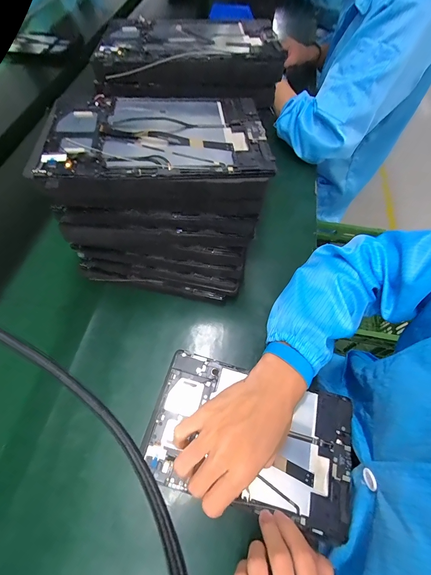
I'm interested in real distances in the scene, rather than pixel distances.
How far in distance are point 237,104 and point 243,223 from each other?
15.3cm

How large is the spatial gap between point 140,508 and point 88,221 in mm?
351

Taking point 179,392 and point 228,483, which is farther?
point 179,392

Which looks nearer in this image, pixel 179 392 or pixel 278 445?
pixel 278 445

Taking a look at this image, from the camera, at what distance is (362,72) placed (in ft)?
1.575

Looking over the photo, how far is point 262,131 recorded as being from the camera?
1.039ft

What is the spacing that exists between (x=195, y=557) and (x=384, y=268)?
0.412 metres

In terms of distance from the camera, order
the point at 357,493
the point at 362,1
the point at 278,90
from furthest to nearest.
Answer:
the point at 278,90 → the point at 362,1 → the point at 357,493

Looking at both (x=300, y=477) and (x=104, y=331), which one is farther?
(x=104, y=331)

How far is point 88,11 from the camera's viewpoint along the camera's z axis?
4.598 ft

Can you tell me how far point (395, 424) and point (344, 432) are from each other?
9.0 centimetres

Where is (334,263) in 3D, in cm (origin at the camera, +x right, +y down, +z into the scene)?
(16.8, -3.4, 38.2)

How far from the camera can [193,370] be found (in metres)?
0.372

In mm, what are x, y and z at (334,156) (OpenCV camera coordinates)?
(250, -276, 569)

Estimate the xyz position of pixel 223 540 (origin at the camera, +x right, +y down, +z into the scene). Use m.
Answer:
(0.010, 0.293, 0.313)

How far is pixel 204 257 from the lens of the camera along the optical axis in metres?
0.379

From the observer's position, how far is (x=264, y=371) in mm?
311

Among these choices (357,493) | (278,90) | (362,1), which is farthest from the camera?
(278,90)

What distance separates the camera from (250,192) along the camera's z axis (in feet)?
0.973

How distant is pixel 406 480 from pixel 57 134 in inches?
18.57

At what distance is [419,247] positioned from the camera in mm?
315

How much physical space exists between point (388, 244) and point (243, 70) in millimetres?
289

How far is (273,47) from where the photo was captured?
1.145 ft
